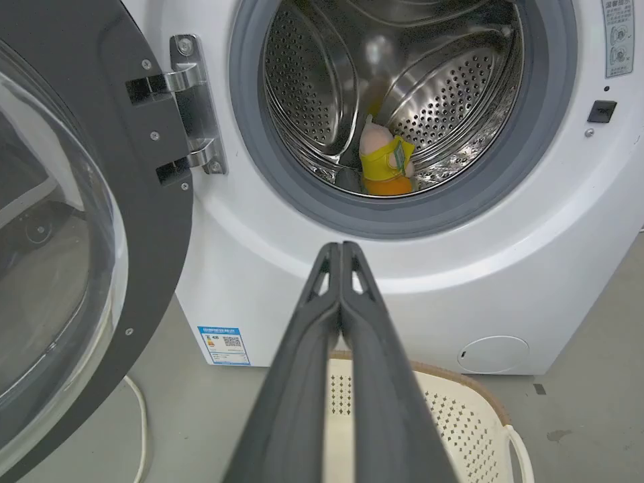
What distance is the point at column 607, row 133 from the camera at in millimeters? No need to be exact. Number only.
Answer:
311
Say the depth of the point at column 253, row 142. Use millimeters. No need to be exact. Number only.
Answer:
366
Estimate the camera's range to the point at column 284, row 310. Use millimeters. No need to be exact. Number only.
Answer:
505
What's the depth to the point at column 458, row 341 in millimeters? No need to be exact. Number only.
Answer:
512
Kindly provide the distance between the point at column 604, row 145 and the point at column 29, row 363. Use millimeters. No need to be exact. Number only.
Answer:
589
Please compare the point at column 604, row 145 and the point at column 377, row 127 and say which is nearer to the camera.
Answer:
point at column 604, row 145
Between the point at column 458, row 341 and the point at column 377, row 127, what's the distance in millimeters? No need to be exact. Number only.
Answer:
403
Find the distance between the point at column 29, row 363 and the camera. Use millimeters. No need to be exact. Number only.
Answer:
287
